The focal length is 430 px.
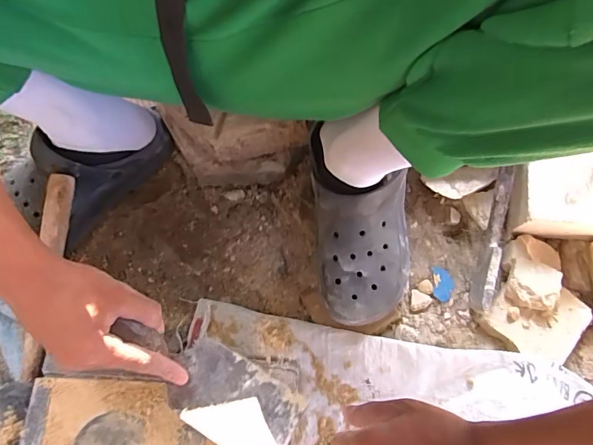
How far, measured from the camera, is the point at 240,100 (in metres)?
0.366

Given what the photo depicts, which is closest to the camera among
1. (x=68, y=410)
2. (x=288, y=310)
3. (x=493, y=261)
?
(x=68, y=410)

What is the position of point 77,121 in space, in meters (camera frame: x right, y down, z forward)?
(-0.244, -0.112, 0.496)

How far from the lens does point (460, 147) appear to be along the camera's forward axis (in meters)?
0.283

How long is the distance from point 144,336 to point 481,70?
332 mm

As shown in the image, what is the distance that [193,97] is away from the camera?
1.257ft

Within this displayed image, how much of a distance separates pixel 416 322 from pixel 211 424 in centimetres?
26.8

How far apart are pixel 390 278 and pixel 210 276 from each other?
0.236 meters

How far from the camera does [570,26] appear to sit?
0.153m

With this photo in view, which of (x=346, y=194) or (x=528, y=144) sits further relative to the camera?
(x=346, y=194)

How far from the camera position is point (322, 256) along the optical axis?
1.612ft

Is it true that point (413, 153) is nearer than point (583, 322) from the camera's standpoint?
Yes

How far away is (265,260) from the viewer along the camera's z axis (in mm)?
568

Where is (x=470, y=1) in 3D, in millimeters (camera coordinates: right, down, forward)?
(82, -104, 199)

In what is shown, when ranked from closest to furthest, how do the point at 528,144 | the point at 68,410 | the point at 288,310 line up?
1. the point at 528,144
2. the point at 68,410
3. the point at 288,310

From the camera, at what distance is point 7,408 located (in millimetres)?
428

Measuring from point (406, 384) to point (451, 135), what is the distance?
0.326 metres

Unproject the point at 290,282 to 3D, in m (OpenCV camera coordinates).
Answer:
(-0.007, 0.077, 0.561)

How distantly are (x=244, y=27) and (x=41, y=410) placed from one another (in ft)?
1.250

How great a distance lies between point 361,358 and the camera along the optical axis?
19.69 inches

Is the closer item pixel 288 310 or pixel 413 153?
pixel 413 153

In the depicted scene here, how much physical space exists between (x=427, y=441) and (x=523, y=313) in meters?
0.298

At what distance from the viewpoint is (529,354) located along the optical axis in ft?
1.586
